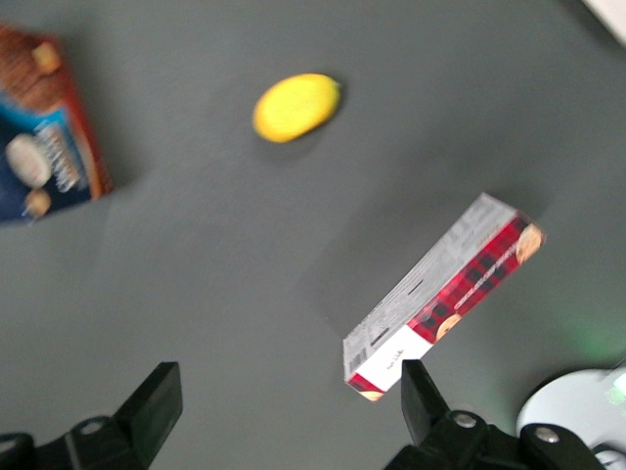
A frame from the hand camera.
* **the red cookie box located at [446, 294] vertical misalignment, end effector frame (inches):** 1 down
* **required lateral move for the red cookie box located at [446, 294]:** right
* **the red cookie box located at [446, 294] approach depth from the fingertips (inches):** 7
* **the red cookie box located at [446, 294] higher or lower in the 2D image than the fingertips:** higher
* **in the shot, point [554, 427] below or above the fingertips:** below
